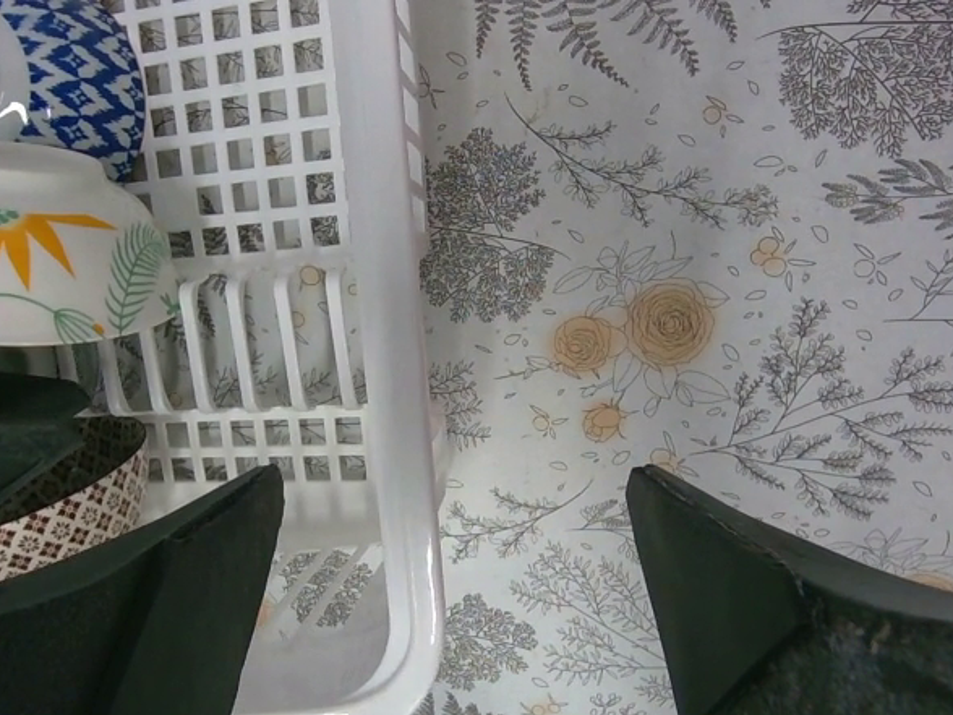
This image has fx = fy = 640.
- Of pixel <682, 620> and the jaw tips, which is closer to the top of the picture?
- The jaw tips are closer to the top edge than pixel <682, 620>.
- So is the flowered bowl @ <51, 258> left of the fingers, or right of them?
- Left!
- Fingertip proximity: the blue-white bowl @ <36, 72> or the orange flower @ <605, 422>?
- The orange flower, it's closer.
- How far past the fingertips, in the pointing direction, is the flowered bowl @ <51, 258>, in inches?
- About 4.2 inches.
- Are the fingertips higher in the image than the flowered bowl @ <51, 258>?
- No.
